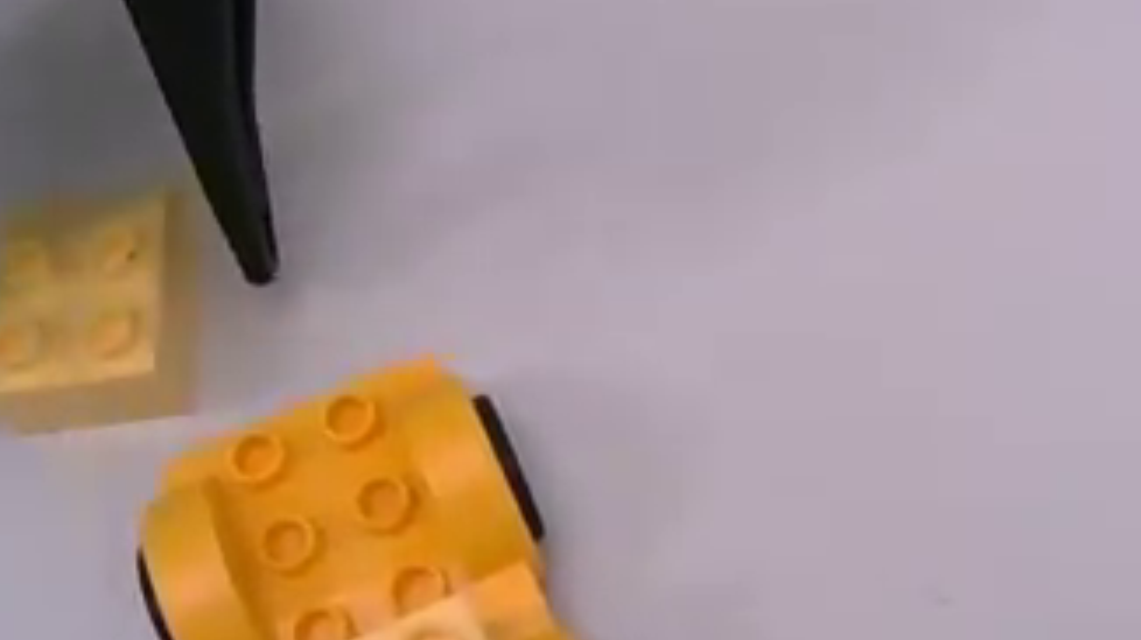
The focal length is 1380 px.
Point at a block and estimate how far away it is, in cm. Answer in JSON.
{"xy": [92, 285], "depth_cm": 24.4}
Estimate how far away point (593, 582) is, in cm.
23.5
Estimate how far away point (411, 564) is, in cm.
21.4
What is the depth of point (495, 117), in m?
0.281
